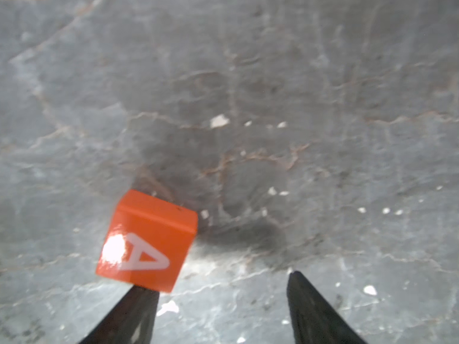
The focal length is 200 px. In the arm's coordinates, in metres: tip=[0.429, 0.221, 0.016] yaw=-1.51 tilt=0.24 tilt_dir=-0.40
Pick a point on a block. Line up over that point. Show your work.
Block: at (152, 232)
Going straight down, the gripper lands at: (227, 272)
Gap right in the picture ≈ -0.029 m
Gap up in the picture ≈ 0.032 m
Picture right, in the arm's axes = (cos(yaw), sin(yaw)) = (cos(-1.51), sin(-1.51)) = (0.061, -0.998)
Picture up, in the arm's axes = (-sin(yaw), cos(yaw)) = (0.998, 0.061)
Move = gap right × picture right + gap up × picture up = -0.029 × (0.061, -0.998) + 0.032 × (0.998, 0.061) = (0.030, 0.031) m
Target = tip + move = (0.429, 0.221) + (0.030, 0.031) = (0.459, 0.252) m
Length of the move = √(0.030² + 0.031²) = 0.043 m
Lined up before the move (within 0.02 m)? 0.043 ≥ 0.02, so no
